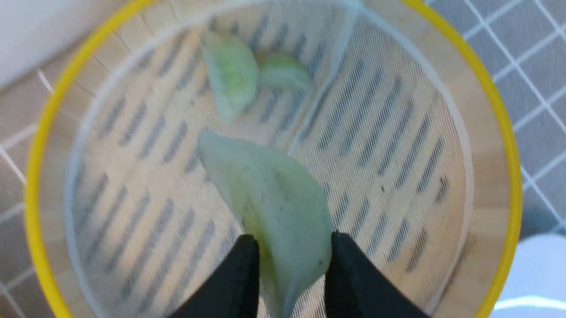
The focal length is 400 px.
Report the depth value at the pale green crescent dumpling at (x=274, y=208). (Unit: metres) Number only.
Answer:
0.110
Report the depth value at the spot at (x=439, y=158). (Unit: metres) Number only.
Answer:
0.258
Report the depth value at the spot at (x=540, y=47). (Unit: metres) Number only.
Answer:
0.307
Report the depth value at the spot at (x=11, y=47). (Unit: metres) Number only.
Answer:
0.241
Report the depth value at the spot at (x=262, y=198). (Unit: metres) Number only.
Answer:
0.112
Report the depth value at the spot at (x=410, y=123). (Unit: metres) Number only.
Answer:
0.261
